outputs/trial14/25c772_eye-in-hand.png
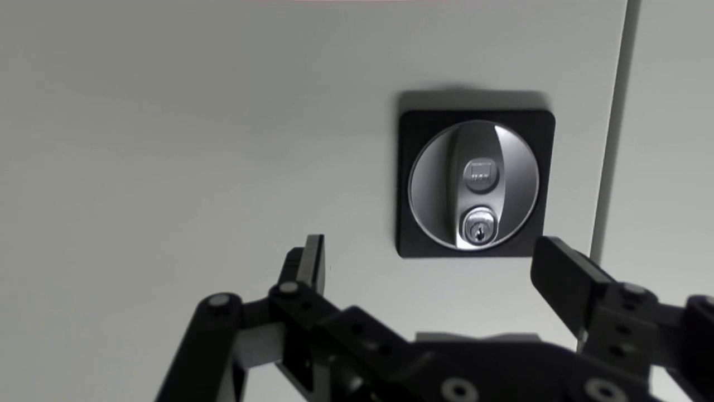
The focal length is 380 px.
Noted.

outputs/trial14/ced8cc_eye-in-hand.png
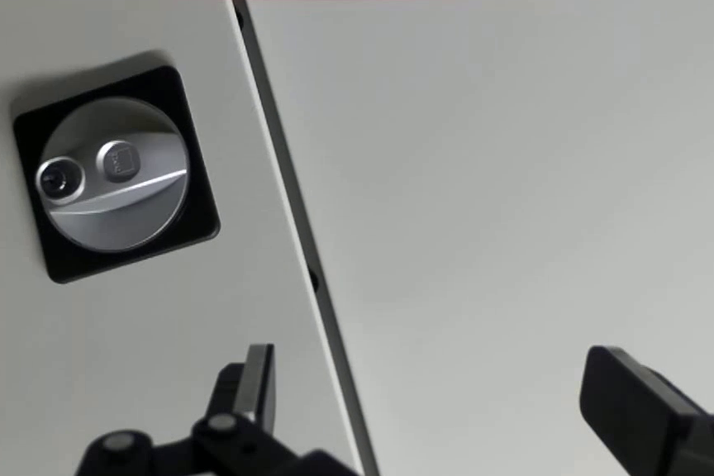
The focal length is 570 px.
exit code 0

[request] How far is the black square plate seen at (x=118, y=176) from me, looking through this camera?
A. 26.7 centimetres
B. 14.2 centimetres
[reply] A
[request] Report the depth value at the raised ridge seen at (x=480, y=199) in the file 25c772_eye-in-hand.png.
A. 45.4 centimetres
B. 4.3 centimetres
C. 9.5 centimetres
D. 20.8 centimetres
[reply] D
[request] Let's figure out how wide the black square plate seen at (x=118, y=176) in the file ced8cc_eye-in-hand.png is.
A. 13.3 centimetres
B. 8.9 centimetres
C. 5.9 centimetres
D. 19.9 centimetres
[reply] B
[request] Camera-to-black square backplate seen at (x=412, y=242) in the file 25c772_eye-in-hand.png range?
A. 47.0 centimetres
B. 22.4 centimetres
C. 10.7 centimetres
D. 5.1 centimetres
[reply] B
